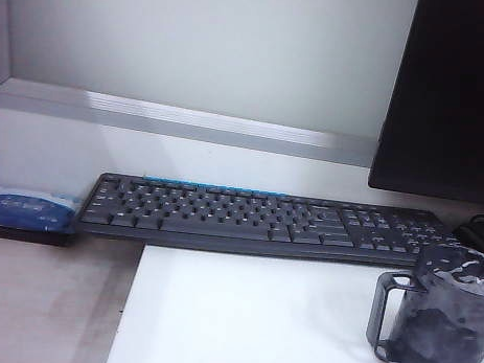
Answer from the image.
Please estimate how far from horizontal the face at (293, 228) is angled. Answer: about 3 deg
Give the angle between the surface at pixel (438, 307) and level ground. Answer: about 90 deg
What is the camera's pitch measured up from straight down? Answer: about 67 deg
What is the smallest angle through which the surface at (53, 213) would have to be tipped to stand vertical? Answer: about 84 deg
